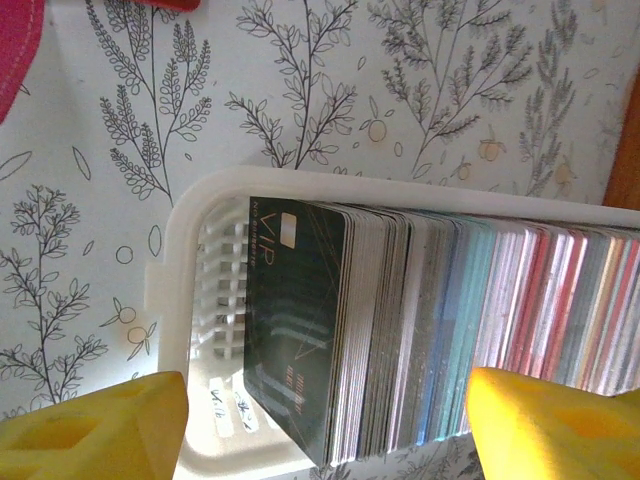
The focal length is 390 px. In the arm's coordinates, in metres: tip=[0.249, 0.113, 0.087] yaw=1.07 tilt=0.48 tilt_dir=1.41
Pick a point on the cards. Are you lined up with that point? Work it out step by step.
Cards: at (420, 320)
Where the gripper would land: (252, 294)
Gap right in the picture ~ 0.043 m
Gap up in the picture ~ -0.001 m
Picture right, in the arm's axes = (cos(yaw), sin(yaw)) = (cos(1.07), sin(1.07)) = (0.480, 0.877)
Picture up, in the arm's axes = (-sin(yaw), cos(yaw)) = (-0.877, 0.480)
Move = gap right * picture right + gap up * picture up = 0.043 * (0.480, 0.877) + (-0.001) * (-0.877, 0.480) = (0.022, 0.037) m
Goal = tip + move = (0.249, 0.113) + (0.022, 0.037) = (0.271, 0.150) m
Length of the move = sqrt(0.022**2 + 0.037**2) = 0.043 m
Lined up (within 0.02 m)? 0.043 >= 0.02, so no
